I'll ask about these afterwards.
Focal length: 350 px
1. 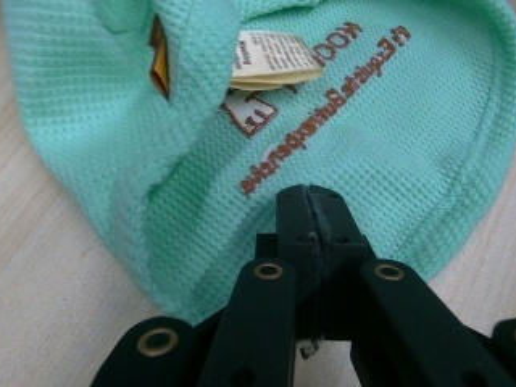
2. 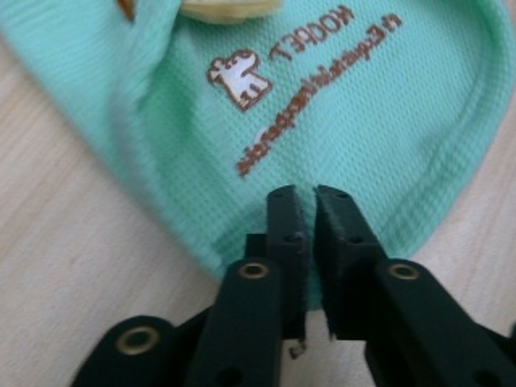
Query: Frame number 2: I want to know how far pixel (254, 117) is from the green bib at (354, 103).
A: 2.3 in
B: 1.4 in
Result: B
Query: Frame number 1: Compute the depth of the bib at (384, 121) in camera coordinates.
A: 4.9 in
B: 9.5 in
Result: A
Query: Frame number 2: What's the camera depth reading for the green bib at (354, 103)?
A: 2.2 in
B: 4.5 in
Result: B
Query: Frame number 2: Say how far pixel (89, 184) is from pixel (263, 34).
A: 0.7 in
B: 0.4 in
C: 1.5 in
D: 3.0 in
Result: D
